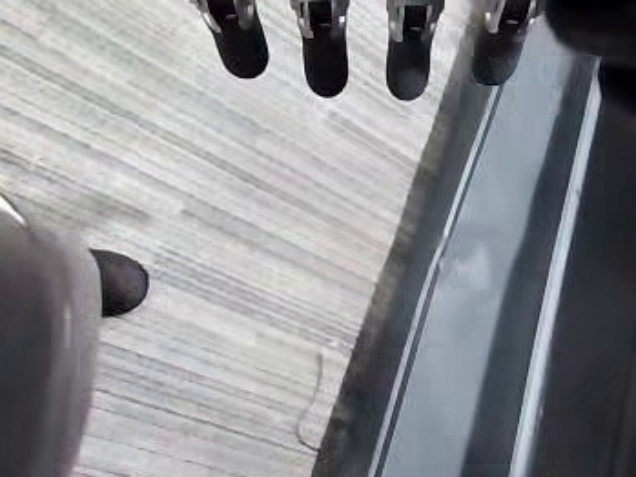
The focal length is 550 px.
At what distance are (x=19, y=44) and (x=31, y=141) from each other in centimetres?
9.8

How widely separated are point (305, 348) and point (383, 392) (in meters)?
0.12

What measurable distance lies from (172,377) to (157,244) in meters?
0.14

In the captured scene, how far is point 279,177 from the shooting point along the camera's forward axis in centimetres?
69.3

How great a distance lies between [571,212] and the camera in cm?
69.7

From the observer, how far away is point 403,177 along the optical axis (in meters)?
0.77

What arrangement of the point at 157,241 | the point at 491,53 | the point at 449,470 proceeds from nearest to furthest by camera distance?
the point at 491,53 → the point at 449,470 → the point at 157,241

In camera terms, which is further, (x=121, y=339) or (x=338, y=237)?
(x=338, y=237)

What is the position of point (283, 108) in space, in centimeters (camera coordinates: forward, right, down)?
(70.5, -4.1, -16.4)

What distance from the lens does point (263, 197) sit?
682 millimetres

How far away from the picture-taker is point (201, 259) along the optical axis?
0.64 metres

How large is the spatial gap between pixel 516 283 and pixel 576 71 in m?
0.32

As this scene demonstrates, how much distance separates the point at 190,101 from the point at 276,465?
427mm

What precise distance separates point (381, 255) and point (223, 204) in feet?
0.72

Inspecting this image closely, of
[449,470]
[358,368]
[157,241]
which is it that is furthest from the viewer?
[358,368]

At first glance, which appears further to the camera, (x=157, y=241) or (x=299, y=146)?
(x=299, y=146)

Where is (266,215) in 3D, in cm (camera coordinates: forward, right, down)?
(68.0, -5.9, -2.8)

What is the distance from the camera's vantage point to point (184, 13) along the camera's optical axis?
0.67m

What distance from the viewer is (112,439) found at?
0.59m

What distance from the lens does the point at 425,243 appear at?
2.231 feet

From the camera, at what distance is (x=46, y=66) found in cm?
60.1

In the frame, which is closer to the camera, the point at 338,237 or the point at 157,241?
the point at 157,241

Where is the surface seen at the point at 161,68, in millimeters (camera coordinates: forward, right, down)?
(648, -173, -193)
